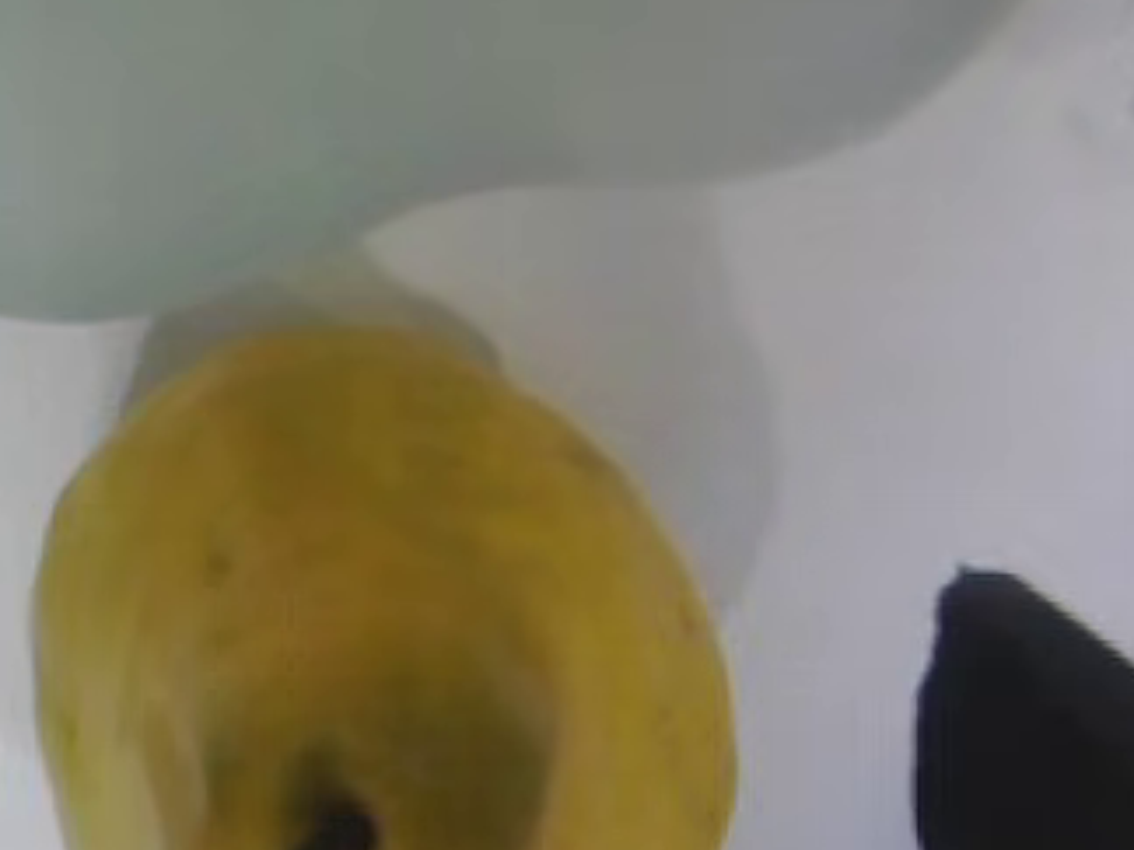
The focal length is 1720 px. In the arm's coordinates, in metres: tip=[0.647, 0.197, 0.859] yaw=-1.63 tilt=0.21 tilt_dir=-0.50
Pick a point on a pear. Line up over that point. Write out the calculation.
Pear: at (379, 760)
Spot straight below the gripper: (416, 606)
Gap right in the picture ≈ -0.004 m
Gap up in the picture ≈ -0.008 m
Picture right, in the arm's axes = (cos(yaw), sin(yaw)) = (cos(-1.63), sin(-1.63)) = (-0.059, -0.998)
Picture up, in the arm's axes = (-sin(yaw), cos(yaw)) = (0.998, -0.059)
Move = gap right * picture right + gap up * picture up = -0.004 * (-0.059, -0.998) + (-0.008) * (0.998, -0.059) = (-0.008, 0.004) m
New position = tip + move = (0.647, 0.197) + (-0.008, 0.004) = (0.639, 0.201) m
Distance to move = sqrt((-0.008)^2 + 0.004^2) = 0.009 m
Lined up already (within 0.02 m)? 0.009 < 0.02, so yes
